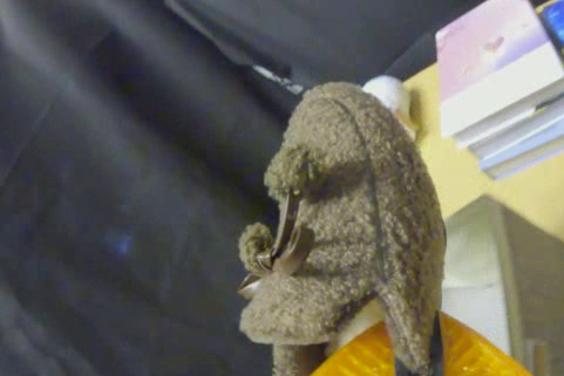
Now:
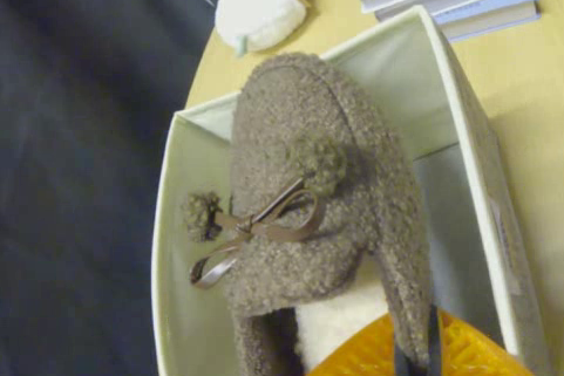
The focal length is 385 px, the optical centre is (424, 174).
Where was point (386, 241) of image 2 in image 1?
moved
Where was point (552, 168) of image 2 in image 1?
out of view
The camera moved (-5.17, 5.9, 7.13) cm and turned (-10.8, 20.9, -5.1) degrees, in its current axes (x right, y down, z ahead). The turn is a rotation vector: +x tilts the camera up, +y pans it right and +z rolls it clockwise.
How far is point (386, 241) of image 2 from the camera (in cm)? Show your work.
In image 1: it moved, so can't triangulate
Depth by eye ≈ 12.4 cm
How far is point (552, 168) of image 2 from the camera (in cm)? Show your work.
In image 1: out of view, so can't triangulate
Depth by eye ≈ 30.4 cm
